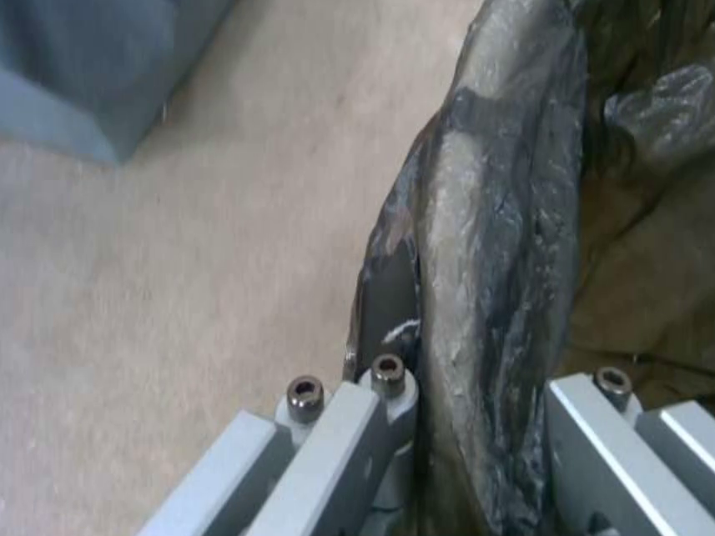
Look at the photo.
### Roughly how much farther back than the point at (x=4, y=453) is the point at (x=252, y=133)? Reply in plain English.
19.2 centimetres.

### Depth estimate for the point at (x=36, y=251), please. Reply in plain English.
The depth is 55.6 centimetres.

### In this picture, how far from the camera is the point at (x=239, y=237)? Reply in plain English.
That's 54.5 centimetres.

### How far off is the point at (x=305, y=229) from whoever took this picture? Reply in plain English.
That's 55.3 centimetres.

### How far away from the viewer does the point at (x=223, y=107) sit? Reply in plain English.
Approximately 65.8 centimetres.

